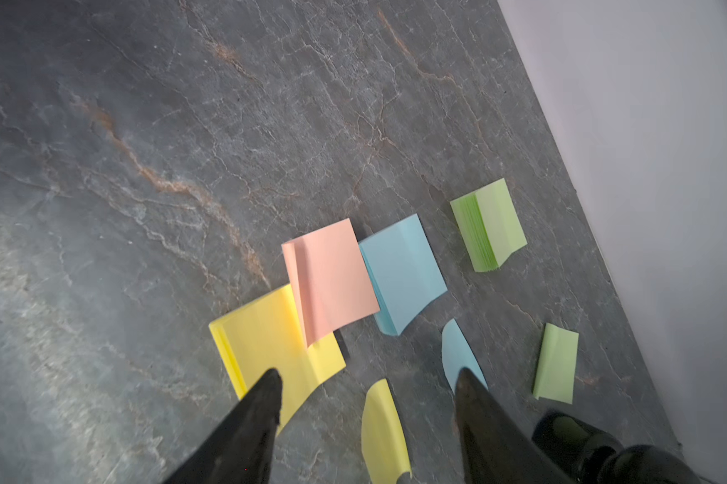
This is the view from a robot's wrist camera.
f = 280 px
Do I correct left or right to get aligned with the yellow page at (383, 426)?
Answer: Right
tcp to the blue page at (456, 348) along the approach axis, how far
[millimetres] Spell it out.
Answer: One hundred thirty-seven millimetres
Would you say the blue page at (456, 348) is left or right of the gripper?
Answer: Right
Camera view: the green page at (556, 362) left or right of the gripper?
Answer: Right
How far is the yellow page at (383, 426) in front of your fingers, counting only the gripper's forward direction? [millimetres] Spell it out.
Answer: Eighty-two millimetres
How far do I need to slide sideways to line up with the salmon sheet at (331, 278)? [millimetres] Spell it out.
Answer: Twenty-nine millimetres left
